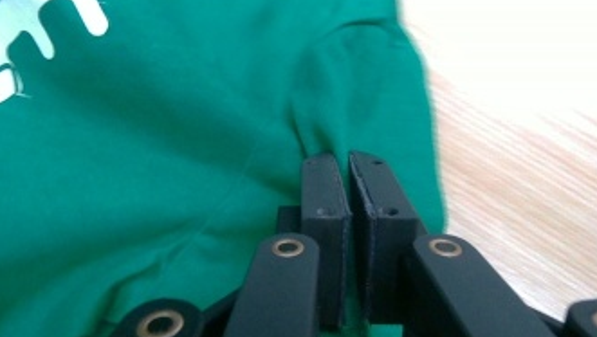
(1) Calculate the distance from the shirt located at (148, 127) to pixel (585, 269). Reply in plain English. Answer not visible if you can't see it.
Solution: About 165 mm apart.
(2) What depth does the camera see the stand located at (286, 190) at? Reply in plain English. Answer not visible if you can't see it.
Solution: not visible
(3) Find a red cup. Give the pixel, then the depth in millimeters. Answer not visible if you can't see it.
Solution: not visible
